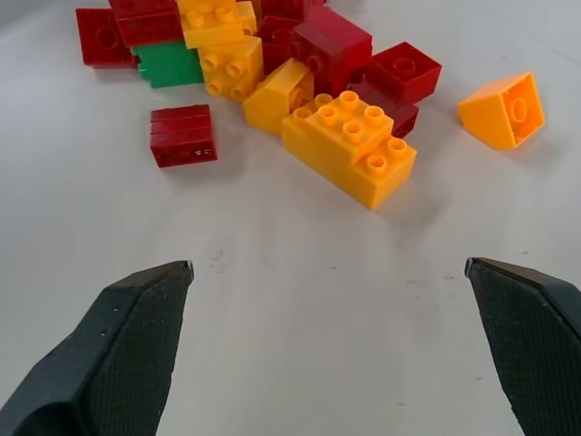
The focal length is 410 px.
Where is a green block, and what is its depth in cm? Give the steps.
Location: (167, 64)
Opposite edges: (165, 43), (170, 86)
Size in the image = sqrt((170 - 165)^2 + (86 - 43)^2) = 43 px
True size: about 2.5 cm
Distance = focal length * true size / size in the image = 410 * 2.5 / 43 = 23.8 cm
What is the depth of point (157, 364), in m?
0.078
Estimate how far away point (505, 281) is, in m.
0.086
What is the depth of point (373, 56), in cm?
22.0
